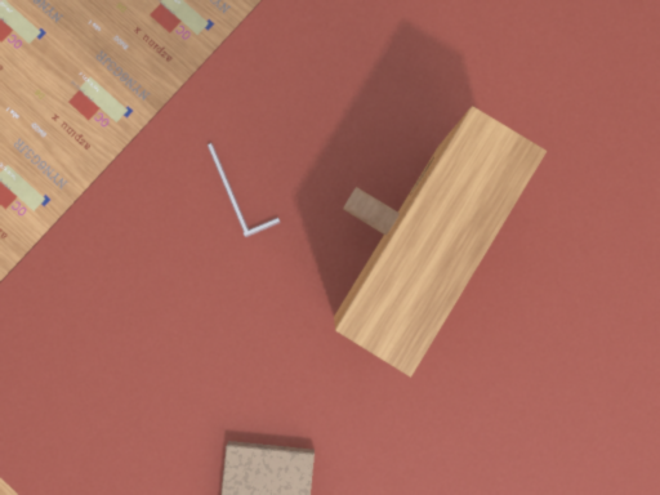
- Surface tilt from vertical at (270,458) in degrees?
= 90
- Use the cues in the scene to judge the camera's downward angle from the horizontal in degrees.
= 87
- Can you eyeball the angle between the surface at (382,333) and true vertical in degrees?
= 90
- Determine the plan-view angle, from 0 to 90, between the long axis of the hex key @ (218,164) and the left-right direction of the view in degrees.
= 67
